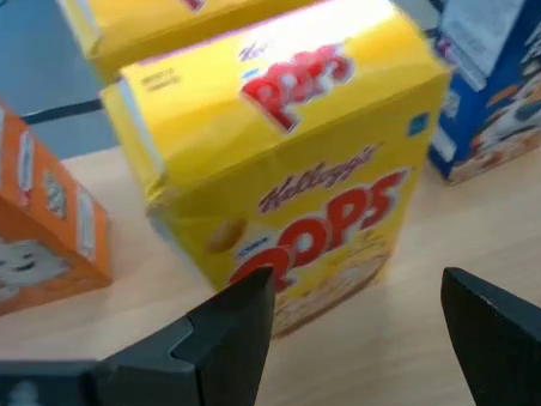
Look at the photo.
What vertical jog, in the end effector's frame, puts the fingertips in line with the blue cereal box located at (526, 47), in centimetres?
up: 6.7 centimetres
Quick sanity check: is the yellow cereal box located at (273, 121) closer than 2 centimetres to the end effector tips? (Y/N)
N
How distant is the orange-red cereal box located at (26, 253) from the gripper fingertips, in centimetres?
13.5 centimetres
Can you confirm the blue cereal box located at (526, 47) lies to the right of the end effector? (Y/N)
Y
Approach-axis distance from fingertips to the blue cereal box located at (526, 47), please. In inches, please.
2.6 inches
